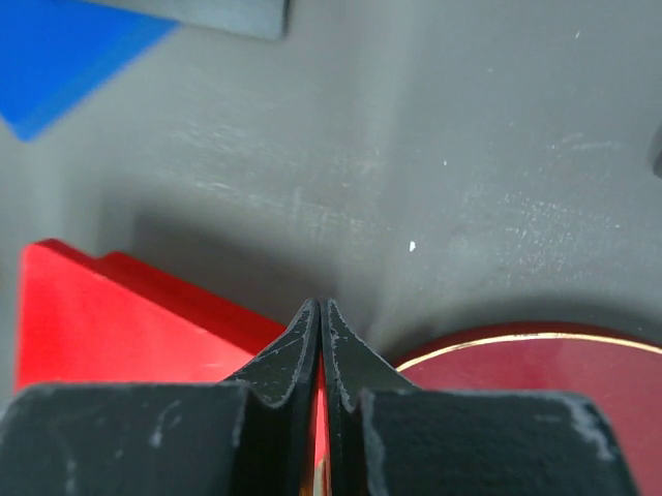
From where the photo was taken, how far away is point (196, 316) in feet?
0.729

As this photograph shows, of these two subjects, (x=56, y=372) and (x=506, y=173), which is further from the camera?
(x=56, y=372)

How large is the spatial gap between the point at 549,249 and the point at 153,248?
25.4 centimetres

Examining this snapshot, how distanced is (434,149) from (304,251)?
0.329 ft

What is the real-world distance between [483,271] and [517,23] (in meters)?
0.129

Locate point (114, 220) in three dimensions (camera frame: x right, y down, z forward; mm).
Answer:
(-152, -22, 282)

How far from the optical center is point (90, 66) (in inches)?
9.42

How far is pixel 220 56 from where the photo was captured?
22.2 centimetres

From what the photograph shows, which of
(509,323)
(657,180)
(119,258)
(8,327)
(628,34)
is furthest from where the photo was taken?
(8,327)

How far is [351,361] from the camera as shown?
8.9 centimetres

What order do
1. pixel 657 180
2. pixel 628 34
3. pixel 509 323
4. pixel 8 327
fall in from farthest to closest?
pixel 8 327
pixel 509 323
pixel 657 180
pixel 628 34

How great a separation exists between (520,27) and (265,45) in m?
0.127

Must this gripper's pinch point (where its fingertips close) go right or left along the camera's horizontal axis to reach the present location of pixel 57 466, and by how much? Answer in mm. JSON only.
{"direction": "left", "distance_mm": 16}

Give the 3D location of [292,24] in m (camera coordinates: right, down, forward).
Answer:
(-0.020, -0.117, 0.208)

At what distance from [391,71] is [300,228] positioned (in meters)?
0.104

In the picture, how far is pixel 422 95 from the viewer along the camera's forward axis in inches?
8.19

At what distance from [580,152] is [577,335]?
9.5cm

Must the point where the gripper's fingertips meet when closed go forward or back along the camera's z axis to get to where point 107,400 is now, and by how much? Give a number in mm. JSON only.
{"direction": "back", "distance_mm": 116}

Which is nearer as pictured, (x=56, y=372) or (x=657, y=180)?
(x=657, y=180)

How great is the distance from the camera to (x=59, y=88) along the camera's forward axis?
0.249 metres

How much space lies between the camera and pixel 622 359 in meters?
0.233

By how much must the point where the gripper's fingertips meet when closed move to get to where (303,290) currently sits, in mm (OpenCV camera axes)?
(-15, 6, 121)

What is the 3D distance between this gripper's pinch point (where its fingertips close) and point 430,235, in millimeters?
111

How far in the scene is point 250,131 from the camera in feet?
0.772

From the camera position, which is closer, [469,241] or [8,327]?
[469,241]

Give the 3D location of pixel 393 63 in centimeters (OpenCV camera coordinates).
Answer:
(3.2, -9.6, 20.5)

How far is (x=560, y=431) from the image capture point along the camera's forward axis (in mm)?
32
